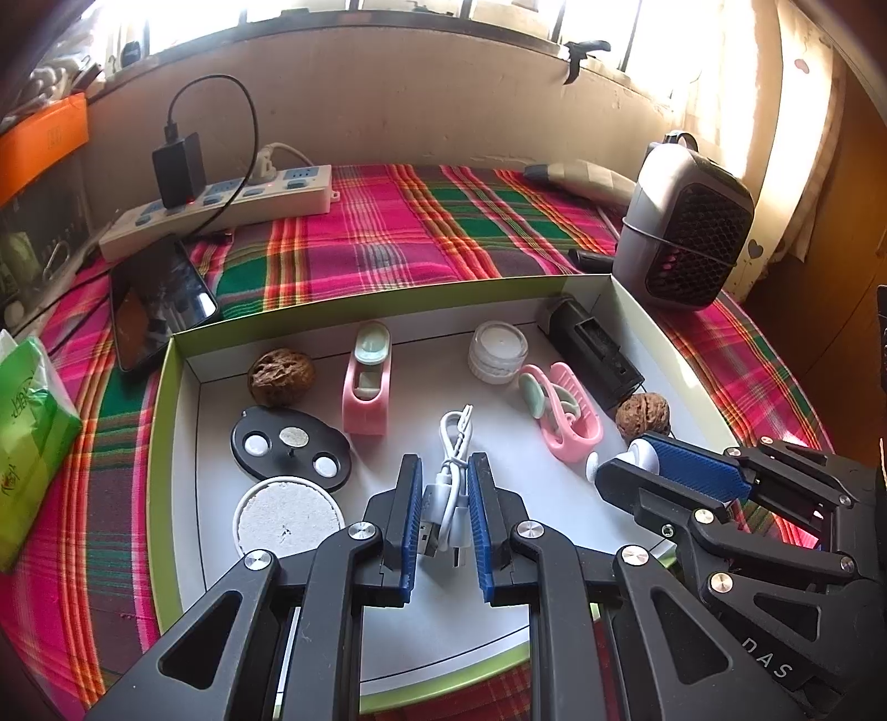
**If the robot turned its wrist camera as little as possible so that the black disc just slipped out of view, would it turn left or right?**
right

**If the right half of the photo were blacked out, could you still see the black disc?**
yes

